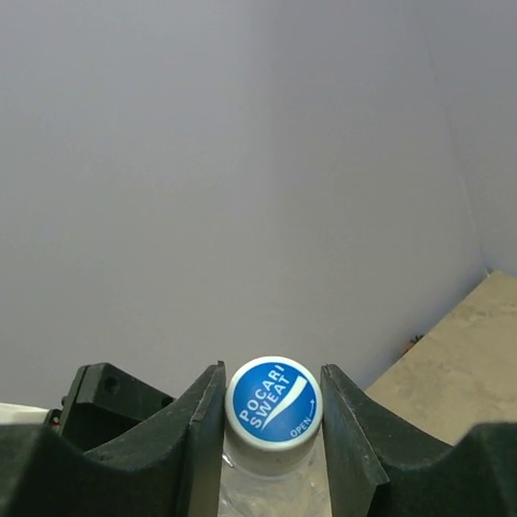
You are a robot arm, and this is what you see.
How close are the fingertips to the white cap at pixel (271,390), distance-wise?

~1.4 cm

